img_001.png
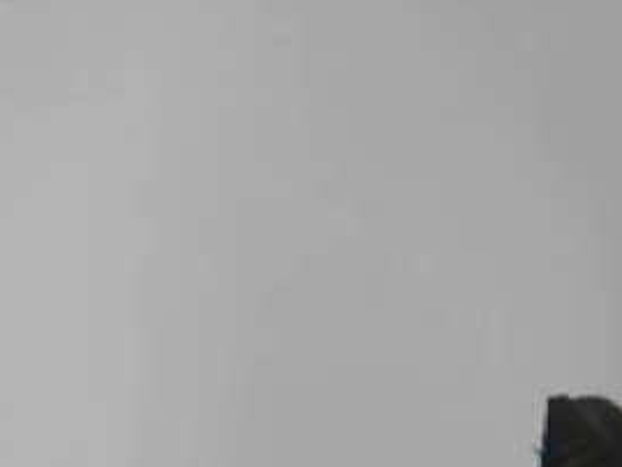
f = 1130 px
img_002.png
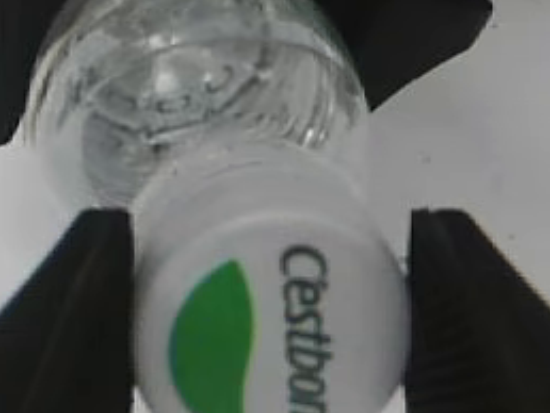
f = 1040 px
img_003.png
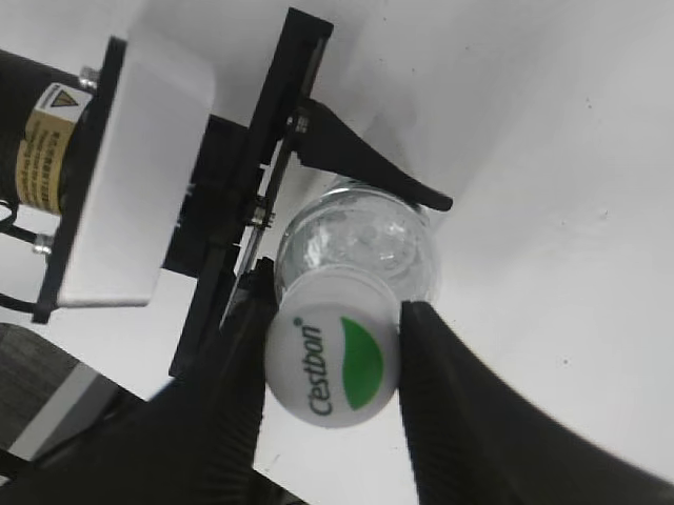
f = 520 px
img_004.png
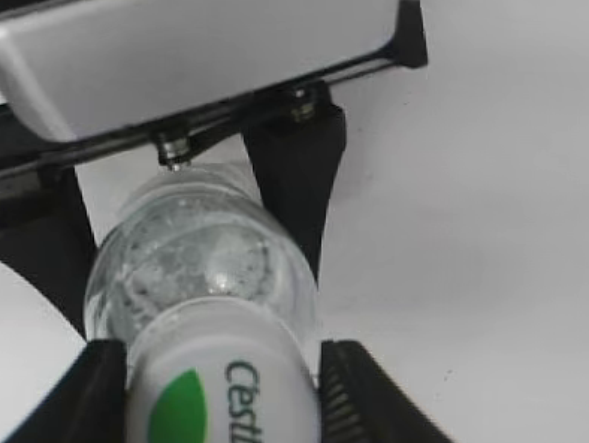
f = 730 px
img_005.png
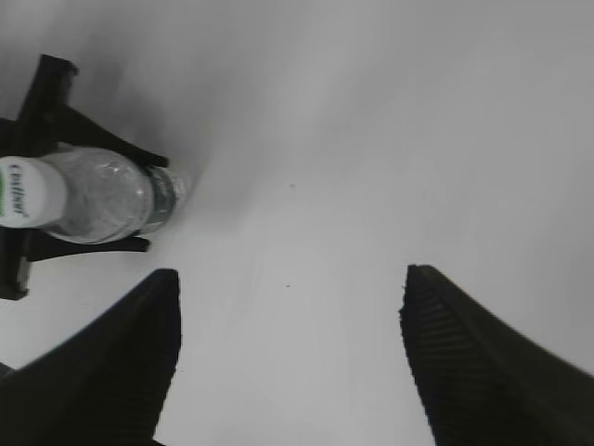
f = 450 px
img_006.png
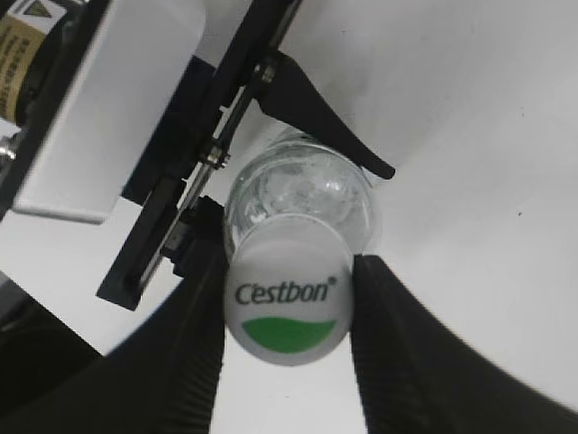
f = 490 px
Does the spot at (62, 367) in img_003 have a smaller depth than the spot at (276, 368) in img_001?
No.
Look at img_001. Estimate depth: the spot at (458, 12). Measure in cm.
50.8
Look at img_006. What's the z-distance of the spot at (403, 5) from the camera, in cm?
25.3
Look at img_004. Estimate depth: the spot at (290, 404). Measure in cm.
10.9
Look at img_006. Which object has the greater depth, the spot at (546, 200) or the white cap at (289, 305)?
spot at (546, 200)
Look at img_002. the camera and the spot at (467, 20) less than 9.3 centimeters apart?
No.
